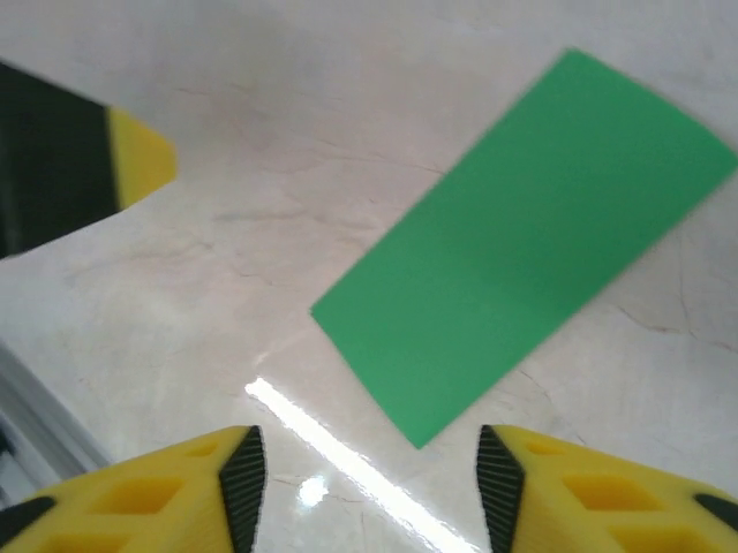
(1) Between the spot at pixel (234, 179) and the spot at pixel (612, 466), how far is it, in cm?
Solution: about 25.8 cm
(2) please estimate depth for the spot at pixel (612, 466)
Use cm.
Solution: about 7.0 cm
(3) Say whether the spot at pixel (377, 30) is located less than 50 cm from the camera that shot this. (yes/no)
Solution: yes
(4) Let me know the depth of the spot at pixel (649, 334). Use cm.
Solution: about 19.7 cm
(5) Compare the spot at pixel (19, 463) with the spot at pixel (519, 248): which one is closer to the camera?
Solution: the spot at pixel (519, 248)
